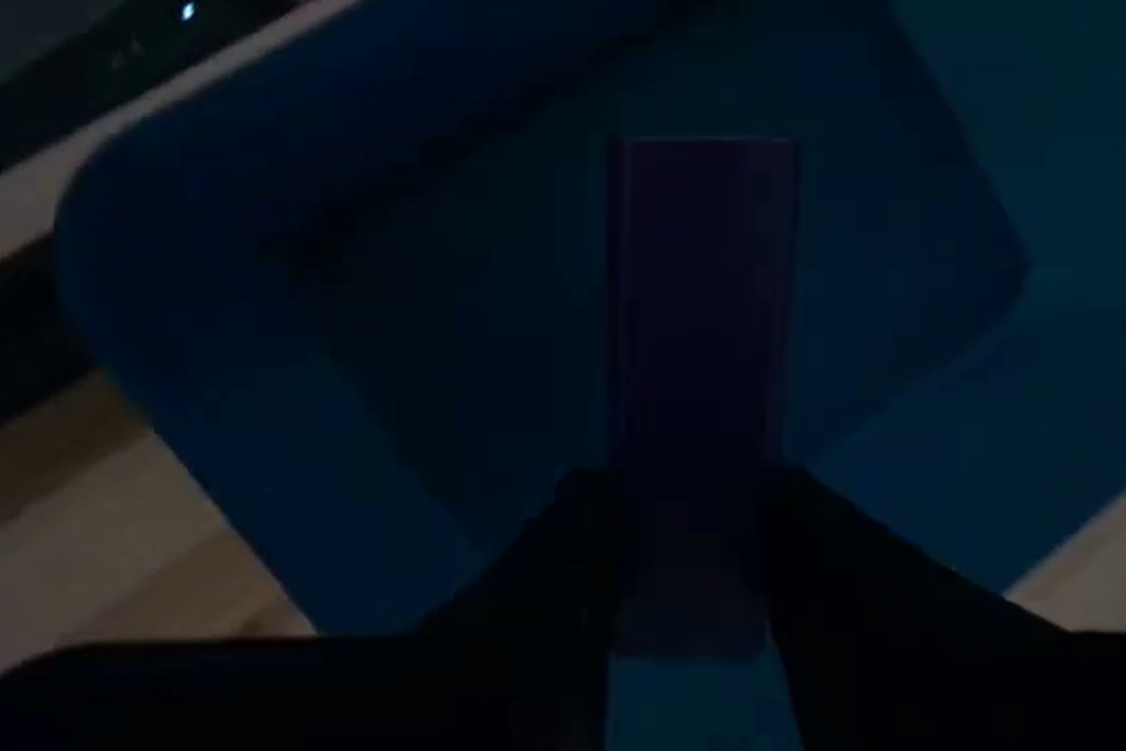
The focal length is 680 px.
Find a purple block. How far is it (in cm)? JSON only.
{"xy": [701, 188], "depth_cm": 8.5}
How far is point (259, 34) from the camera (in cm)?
14.3
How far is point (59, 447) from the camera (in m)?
0.141
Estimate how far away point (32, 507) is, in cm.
14.1
